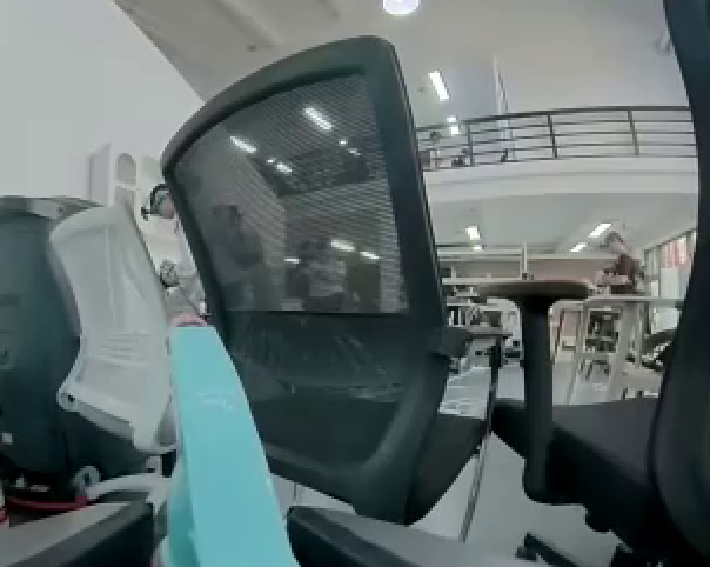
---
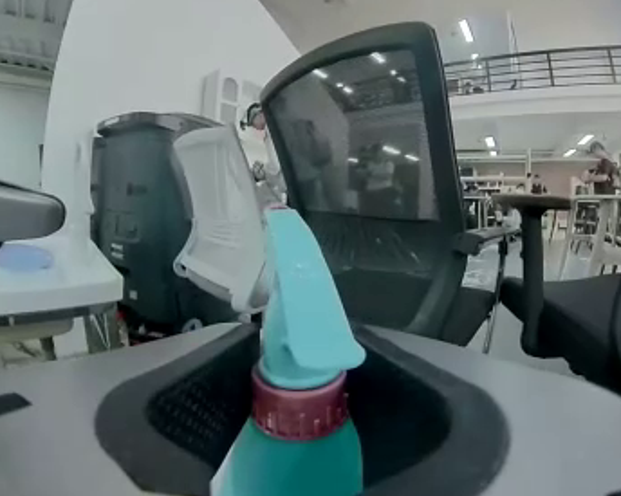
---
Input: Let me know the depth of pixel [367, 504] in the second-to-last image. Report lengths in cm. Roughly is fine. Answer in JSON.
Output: {"answer_cm": 42}
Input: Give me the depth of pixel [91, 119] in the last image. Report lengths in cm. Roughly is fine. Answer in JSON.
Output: {"answer_cm": 114}
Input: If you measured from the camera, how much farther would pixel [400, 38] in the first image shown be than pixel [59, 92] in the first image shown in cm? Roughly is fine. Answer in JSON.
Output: {"answer_cm": 371}
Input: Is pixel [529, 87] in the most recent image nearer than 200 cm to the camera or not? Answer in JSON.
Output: {"answer": false}
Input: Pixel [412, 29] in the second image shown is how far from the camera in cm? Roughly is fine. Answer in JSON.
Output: {"answer_cm": 30}
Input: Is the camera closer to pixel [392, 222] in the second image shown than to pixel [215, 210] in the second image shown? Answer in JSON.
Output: {"answer": true}
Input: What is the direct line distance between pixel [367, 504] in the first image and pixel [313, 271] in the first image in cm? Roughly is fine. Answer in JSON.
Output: {"answer_cm": 33}
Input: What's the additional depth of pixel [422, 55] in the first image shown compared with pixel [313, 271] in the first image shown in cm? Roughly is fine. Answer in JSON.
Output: {"answer_cm": 511}
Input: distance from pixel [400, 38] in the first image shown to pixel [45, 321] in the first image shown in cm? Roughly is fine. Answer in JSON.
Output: {"answer_cm": 646}
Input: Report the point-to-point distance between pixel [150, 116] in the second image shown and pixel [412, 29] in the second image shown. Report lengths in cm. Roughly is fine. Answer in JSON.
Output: {"answer_cm": 107}
